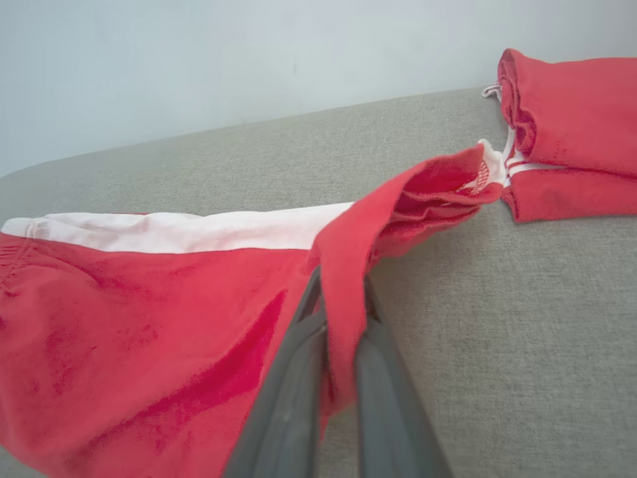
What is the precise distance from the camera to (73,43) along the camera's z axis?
54.7cm

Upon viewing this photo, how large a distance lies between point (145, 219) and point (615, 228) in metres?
0.295

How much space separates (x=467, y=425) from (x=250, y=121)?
0.557 metres

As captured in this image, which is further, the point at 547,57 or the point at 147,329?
the point at 547,57

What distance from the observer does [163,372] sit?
170mm

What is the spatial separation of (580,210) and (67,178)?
0.541 metres

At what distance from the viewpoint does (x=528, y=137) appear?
188 millimetres

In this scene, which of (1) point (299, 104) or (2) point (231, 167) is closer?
(2) point (231, 167)

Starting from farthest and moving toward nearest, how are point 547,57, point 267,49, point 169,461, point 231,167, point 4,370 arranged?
point 267,49
point 547,57
point 231,167
point 4,370
point 169,461

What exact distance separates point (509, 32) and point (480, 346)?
43.7 centimetres

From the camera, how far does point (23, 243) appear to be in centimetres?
23.3

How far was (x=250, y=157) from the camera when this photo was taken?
33.7 cm

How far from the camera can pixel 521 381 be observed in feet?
0.440

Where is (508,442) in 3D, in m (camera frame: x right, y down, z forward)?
(0.079, 0.085, 0.122)

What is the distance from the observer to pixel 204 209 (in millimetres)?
289

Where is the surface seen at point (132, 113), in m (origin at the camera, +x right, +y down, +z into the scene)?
(-0.326, -0.220, 0.618)

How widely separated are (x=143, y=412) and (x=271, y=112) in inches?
19.46

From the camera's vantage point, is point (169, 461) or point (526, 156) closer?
point (169, 461)

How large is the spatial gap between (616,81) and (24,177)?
703 mm

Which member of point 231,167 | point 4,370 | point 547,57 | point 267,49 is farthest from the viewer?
point 267,49

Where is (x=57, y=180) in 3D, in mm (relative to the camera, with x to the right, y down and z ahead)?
(-335, -74, 449)

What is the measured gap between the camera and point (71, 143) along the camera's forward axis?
696mm

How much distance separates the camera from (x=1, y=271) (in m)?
0.218
